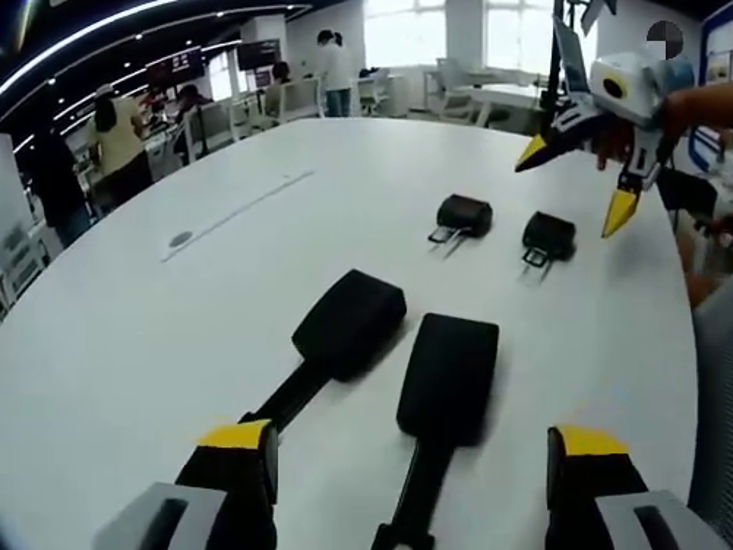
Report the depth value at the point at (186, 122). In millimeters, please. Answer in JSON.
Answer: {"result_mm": 1643}
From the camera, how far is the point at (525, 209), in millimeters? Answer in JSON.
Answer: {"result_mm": 337}
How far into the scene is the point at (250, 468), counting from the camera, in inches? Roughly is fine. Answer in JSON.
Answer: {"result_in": 3}
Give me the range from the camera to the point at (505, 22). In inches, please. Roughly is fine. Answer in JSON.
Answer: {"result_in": 101}
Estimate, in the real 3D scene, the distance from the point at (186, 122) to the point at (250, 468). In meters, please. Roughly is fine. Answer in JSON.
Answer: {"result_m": 2.25}
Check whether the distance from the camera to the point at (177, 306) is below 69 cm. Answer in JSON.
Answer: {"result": true}
